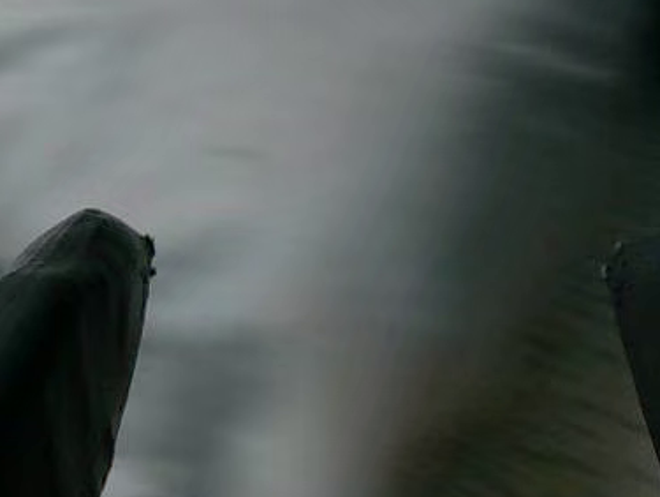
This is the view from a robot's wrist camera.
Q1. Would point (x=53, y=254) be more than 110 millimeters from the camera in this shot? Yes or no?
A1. No.

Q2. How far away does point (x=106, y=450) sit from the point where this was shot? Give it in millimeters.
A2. 89 millimeters.

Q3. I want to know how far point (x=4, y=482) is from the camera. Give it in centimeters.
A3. 6.2 centimeters.

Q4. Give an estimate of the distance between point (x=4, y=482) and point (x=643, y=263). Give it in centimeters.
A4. 7.8 centimeters.

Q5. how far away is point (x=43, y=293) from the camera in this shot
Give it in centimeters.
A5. 7.2 centimeters.

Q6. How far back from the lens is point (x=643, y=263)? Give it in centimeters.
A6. 9.5 centimeters.

